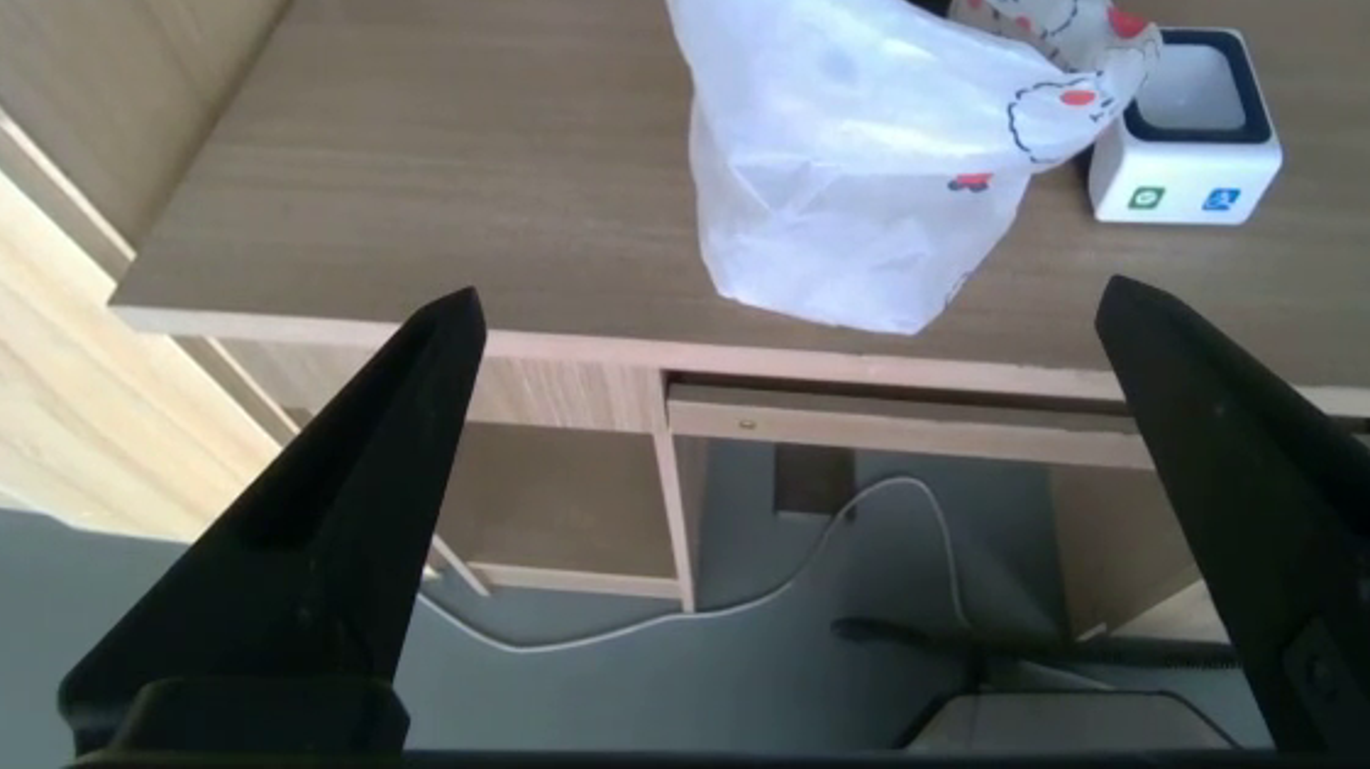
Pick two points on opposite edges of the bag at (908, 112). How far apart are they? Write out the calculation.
Physical size ≈ 19.4 cm
Edge pixels: (694, 112), (1122, 112)
Size in the image = 1122 − 694 = 428 px
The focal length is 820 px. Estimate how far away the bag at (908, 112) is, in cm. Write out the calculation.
Distance from the camera = focal length × physical size ÷ size in the image = 820 × 19.4 ÷ 428 = 37.2 cm
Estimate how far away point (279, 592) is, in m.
0.077
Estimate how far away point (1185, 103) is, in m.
0.479
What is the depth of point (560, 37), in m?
0.605
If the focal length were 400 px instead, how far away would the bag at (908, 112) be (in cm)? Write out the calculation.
Distance from the camera = focal length × physical size ÷ size in the image = 400 × 19.4 ÷ 428 = 18.1 cm
